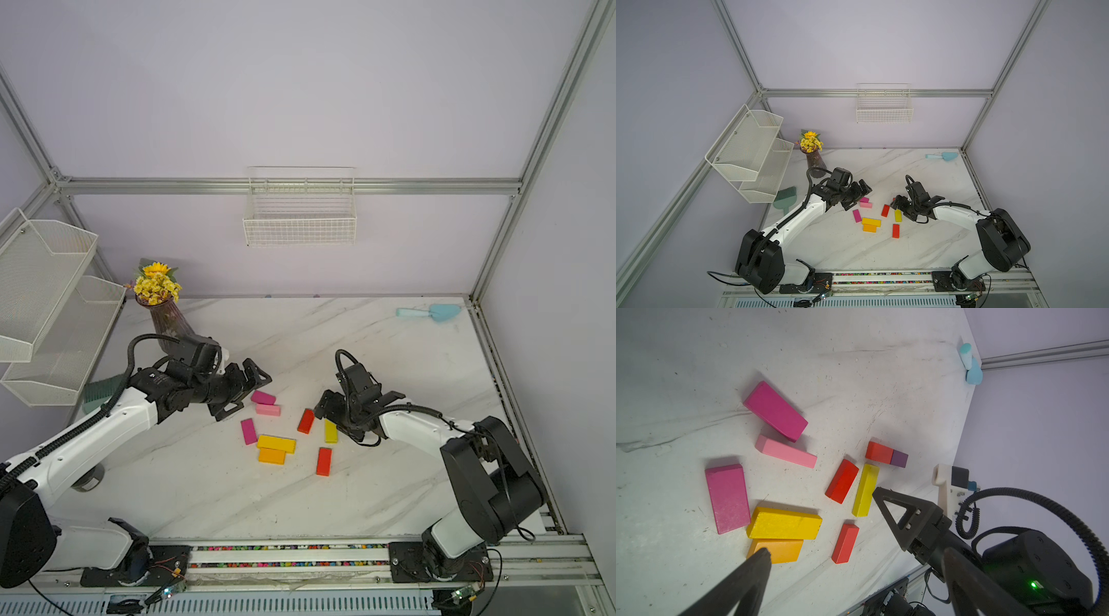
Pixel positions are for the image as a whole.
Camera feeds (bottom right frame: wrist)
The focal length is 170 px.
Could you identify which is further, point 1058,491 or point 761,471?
point 1058,491

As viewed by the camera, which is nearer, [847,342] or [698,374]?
[698,374]

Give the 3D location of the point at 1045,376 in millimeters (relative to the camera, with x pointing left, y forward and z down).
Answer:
(-590, 543, -245)

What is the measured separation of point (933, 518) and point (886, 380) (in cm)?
22.4

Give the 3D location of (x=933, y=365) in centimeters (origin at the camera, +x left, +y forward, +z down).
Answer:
(-17.3, 39.9, -20.5)

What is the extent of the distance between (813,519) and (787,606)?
13.8 centimetres

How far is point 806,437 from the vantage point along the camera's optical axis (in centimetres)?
22.6

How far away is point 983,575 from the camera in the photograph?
0.073 m

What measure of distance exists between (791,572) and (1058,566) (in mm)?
313

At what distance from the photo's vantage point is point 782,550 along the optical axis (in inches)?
8.62

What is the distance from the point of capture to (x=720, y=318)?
14.9cm

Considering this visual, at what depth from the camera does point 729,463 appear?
0.175m

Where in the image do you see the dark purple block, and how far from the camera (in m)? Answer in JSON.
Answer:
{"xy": [899, 459], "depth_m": 0.359}

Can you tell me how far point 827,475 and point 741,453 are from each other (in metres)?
0.114

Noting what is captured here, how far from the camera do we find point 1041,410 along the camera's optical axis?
1.764 ft

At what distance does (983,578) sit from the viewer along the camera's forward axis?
2.79 inches

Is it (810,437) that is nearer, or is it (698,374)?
(698,374)

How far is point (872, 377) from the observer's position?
0.921ft
